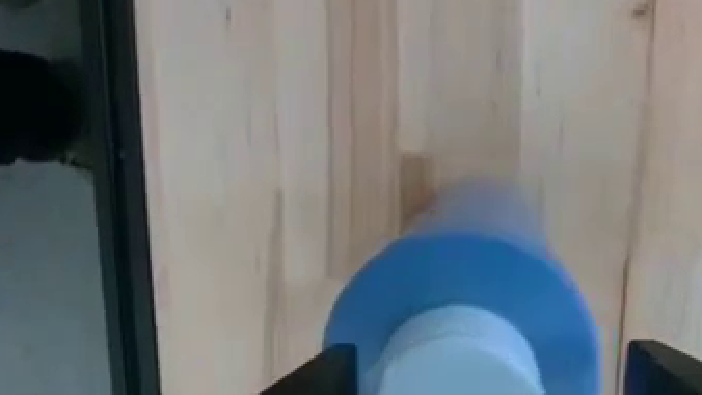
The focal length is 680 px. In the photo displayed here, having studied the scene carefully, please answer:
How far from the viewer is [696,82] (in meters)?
0.23

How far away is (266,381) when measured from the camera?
26.6 cm

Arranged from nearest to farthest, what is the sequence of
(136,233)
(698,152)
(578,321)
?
(578,321)
(698,152)
(136,233)

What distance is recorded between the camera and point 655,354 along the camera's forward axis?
98mm

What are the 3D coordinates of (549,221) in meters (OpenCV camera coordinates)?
(0.072, 0.009, 0.239)

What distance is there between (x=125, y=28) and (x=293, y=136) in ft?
0.24

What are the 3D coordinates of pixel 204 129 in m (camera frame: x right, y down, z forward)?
(-0.053, -0.024, 0.263)

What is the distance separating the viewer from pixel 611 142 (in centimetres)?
23.2

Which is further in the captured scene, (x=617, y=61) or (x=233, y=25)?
(x=233, y=25)

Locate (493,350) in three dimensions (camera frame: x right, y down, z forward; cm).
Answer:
(1.9, 2.1, 9.0)

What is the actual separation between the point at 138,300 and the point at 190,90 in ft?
0.27

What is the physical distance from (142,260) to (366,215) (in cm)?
9.0

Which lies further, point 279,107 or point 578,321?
point 279,107

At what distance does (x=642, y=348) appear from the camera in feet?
0.34

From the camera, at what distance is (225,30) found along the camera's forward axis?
0.26m

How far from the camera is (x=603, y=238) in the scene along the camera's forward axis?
23.5cm

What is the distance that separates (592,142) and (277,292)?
12.9 cm

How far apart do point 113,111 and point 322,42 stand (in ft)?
0.27

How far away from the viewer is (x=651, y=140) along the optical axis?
0.753 feet

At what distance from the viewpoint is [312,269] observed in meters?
0.26

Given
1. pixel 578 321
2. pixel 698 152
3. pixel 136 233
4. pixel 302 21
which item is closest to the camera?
pixel 578 321

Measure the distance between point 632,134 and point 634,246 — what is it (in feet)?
0.13
